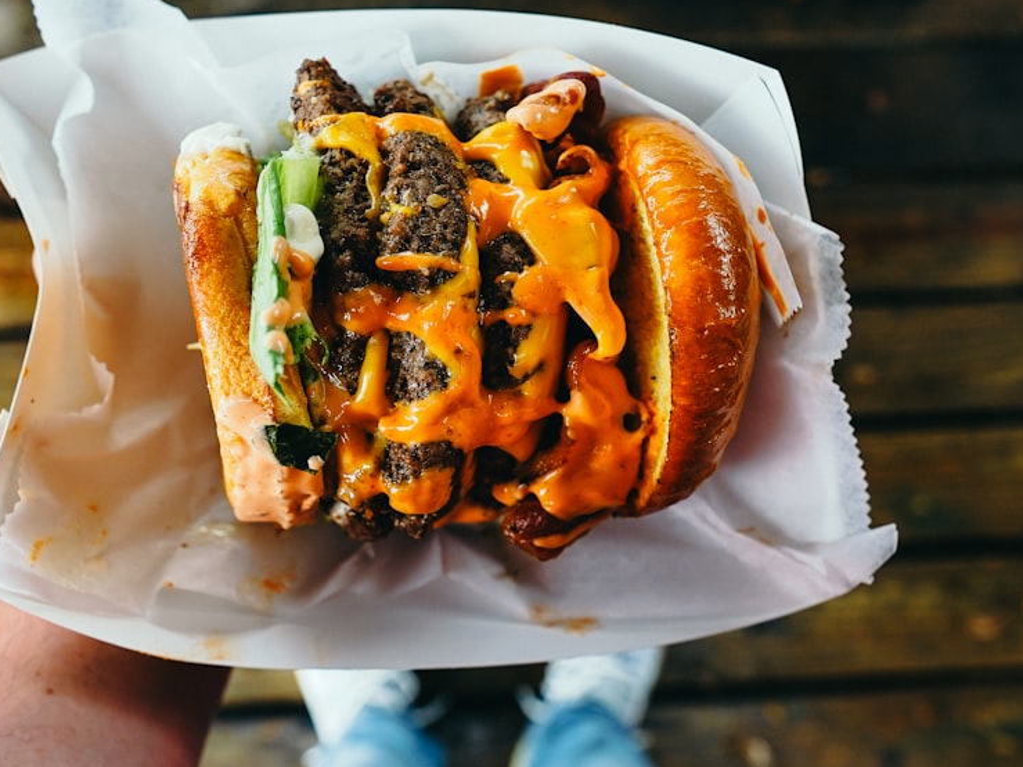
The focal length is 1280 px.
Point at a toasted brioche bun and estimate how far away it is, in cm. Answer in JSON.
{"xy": [681, 302], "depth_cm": 26.0}
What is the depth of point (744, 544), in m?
0.305
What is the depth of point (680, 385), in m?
0.262
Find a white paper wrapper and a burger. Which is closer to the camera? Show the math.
White paper wrapper: pixel (148, 425), depth ≈ 30.4 cm
Burger: pixel (469, 308), depth ≈ 26.4 cm
Depths: 26.4 < 30.4
Answer: burger
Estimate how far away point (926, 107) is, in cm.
44.9
